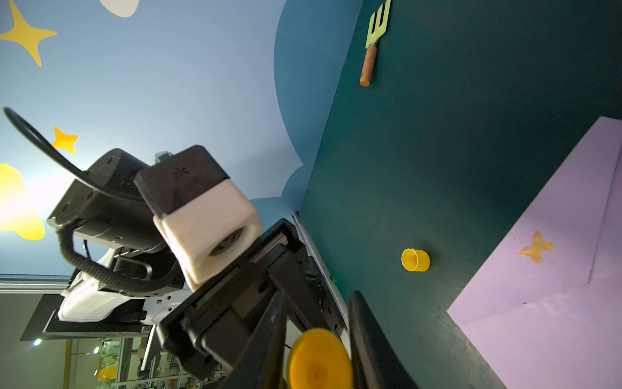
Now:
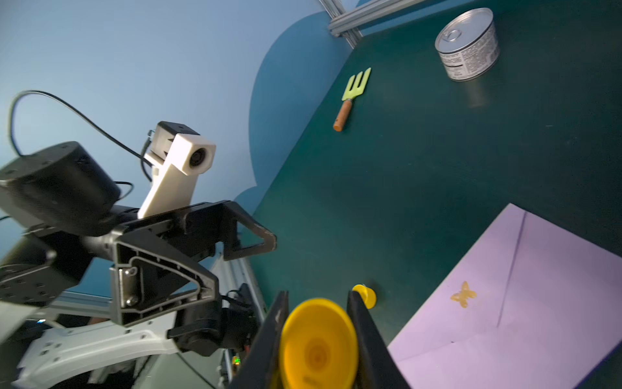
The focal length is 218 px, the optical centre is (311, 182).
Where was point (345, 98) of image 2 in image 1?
[368, 44]
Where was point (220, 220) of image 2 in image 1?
moved
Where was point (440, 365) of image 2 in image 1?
[511, 328]
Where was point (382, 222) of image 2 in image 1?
[428, 177]
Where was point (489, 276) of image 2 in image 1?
[571, 221]
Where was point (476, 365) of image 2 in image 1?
[558, 329]
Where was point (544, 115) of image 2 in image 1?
out of view
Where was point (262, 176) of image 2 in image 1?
[306, 154]
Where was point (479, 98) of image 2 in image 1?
out of view
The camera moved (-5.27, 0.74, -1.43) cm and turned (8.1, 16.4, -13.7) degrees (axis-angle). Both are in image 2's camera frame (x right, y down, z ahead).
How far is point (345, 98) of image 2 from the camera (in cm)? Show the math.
In image 1: (368, 44)
Lens distortion: small, but non-square pixels can throw off triangulation
Depth ≈ 59.9 cm
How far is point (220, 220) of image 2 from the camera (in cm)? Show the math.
In image 1: it moved, so can't triangulate
Depth ≈ 25.5 cm
